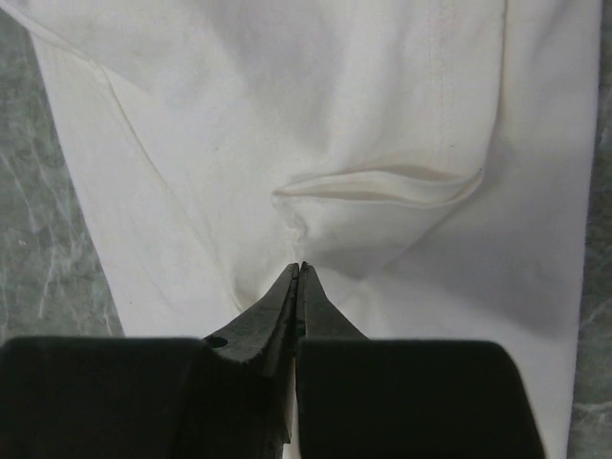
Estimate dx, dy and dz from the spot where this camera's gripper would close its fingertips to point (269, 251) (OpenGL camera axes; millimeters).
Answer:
(-14, 8, -16)

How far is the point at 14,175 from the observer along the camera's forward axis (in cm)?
25.1

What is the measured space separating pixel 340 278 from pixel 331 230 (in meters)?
0.024

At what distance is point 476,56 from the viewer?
0.397ft

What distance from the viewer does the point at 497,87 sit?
123 millimetres

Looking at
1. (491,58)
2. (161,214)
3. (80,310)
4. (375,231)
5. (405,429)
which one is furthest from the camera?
(80,310)

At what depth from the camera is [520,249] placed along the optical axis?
0.135 meters

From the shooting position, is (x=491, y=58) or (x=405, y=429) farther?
(x=491, y=58)

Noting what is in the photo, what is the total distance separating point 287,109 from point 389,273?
0.076 metres

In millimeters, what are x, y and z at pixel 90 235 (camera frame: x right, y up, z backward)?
(-143, -5, -240)

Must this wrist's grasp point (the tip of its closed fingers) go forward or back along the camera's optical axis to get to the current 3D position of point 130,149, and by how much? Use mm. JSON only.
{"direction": "forward", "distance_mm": 36}

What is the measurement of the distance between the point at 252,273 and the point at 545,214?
0.392ft

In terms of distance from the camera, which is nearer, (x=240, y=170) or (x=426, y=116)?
(x=426, y=116)

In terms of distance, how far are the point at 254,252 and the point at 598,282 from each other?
0.433ft

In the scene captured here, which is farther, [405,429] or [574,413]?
[574,413]

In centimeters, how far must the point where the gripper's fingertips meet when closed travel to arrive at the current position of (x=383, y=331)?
4.8

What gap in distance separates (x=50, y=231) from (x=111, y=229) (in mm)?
79

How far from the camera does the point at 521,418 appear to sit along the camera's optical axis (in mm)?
30

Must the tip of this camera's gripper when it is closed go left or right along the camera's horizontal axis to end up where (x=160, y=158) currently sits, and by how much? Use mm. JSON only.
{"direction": "left", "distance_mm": 66}

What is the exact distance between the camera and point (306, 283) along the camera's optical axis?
0.396ft

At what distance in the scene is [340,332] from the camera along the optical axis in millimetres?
82

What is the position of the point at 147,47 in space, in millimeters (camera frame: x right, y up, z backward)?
(-62, 68, -141)

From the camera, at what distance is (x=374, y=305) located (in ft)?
0.536

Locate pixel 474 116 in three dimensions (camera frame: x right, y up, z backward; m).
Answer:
(0.054, 0.037, -0.126)

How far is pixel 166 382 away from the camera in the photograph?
1.25 inches

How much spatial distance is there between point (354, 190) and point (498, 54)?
0.211 feet

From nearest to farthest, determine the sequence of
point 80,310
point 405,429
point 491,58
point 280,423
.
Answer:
1. point 405,429
2. point 280,423
3. point 491,58
4. point 80,310
